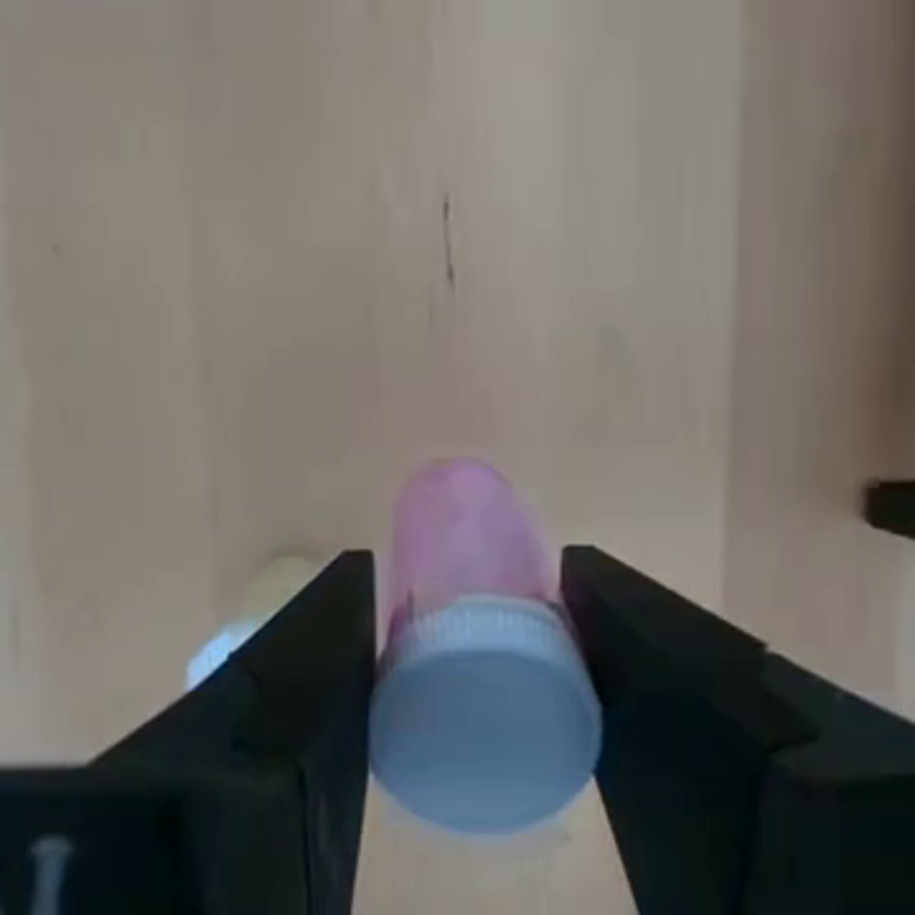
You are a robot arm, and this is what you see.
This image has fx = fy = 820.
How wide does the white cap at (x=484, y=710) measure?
The white cap at (x=484, y=710) has a width of 2.3 cm.
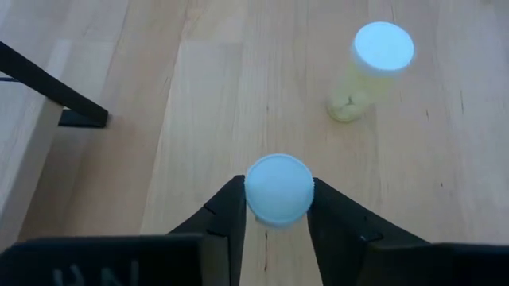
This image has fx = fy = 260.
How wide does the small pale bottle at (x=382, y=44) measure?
The small pale bottle at (x=382, y=44) has a width of 2.3 cm.
